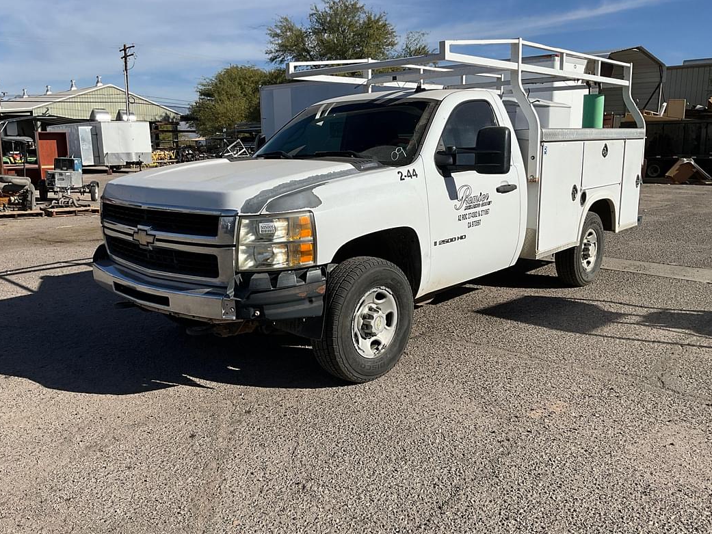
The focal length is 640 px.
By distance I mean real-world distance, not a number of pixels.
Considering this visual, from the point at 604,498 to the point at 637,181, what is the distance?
18.6 feet

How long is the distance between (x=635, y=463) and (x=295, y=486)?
5.87 feet

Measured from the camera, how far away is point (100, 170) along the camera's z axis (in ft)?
119

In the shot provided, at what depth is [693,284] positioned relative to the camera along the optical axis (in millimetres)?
7290

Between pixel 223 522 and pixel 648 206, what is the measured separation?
14941 mm

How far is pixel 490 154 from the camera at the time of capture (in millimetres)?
4793

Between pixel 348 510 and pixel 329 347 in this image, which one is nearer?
pixel 348 510

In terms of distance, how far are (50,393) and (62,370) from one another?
0.43 m

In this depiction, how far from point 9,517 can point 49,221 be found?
494 inches

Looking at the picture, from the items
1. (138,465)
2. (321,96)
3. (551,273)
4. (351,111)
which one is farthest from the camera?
(321,96)

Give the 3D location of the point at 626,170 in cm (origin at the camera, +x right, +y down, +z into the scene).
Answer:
(313, -112, 748)

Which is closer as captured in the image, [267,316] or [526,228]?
[267,316]

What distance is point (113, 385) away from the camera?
4.55 metres

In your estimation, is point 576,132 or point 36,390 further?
point 576,132

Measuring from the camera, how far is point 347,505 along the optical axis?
3074 millimetres

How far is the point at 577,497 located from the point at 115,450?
248 cm

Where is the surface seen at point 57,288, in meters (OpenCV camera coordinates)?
(-3.43, 0.25, 7.40)

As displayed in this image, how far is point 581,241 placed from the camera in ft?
22.3

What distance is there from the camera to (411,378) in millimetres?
4613

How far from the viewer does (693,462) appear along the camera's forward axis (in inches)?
135

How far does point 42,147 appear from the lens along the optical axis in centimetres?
2830

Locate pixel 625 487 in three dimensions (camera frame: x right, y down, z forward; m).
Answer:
(1.33, 1.09, 3.19)

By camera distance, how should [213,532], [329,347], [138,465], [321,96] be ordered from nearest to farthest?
1. [213,532]
2. [138,465]
3. [329,347]
4. [321,96]
